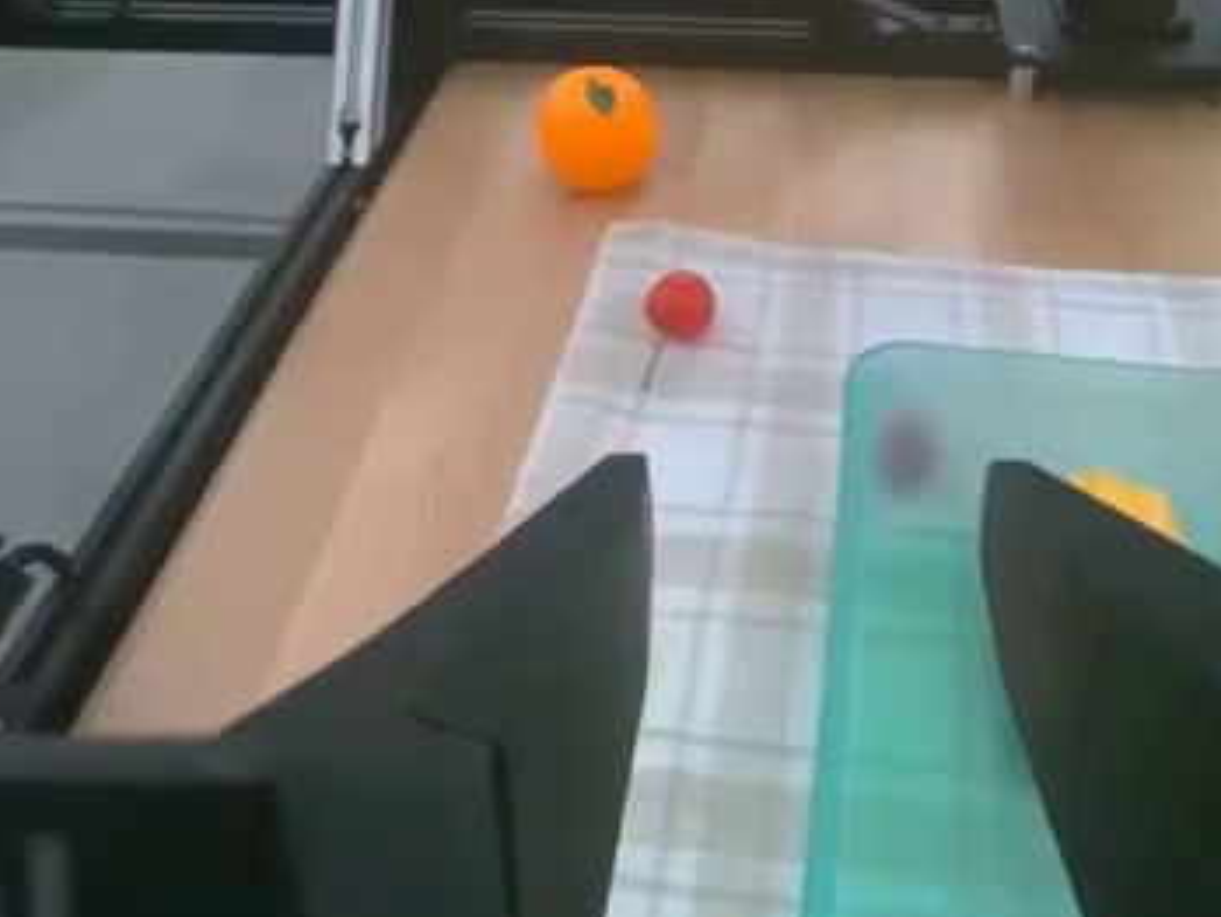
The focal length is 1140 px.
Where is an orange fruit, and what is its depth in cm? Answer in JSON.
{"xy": [596, 110], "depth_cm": 47.4}
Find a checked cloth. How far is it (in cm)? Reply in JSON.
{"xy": [729, 421], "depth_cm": 39.0}
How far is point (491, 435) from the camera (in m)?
0.390
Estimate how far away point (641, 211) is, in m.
0.492
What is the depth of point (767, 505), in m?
0.363
